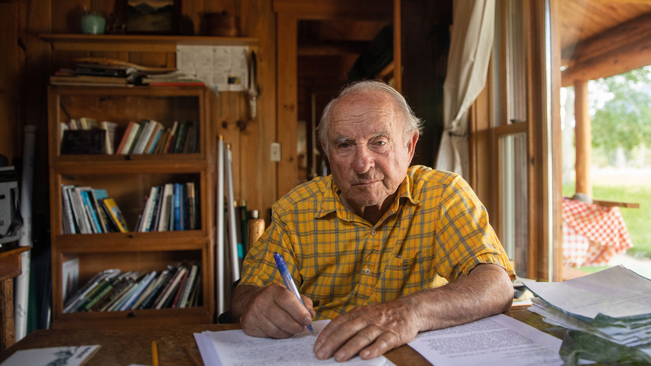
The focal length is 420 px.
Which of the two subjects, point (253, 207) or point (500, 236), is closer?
point (500, 236)

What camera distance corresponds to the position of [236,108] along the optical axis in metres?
2.71

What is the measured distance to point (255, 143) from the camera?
2.73 metres

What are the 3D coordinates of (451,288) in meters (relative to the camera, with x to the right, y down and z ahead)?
(0.26, 0.21, 0.85)

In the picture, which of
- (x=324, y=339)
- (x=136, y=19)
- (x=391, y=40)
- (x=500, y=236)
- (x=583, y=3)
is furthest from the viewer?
(x=391, y=40)

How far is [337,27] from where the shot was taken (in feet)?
13.3

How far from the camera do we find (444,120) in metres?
2.28

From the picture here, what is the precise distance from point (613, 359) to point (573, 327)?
5.3 inches

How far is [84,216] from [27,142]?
0.60 meters

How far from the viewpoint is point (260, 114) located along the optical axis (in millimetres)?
2736

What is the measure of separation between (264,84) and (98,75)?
96 cm

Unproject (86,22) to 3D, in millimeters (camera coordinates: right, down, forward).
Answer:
(-1434, -959, 2506)

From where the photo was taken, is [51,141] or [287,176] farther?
[287,176]

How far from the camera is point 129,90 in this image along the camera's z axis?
2297mm

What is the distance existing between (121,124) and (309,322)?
2.07 meters

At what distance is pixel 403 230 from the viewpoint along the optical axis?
1.20 m

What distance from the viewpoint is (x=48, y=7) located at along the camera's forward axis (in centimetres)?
257

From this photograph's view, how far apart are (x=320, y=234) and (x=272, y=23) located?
196 centimetres

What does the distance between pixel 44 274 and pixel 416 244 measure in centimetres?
211

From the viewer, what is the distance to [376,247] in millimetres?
1205

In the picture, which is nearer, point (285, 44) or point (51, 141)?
point (51, 141)

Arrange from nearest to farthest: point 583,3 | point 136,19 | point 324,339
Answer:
point 324,339 < point 583,3 < point 136,19

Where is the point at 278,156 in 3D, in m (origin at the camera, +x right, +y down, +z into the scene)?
(-0.31, -0.17, 2.74)
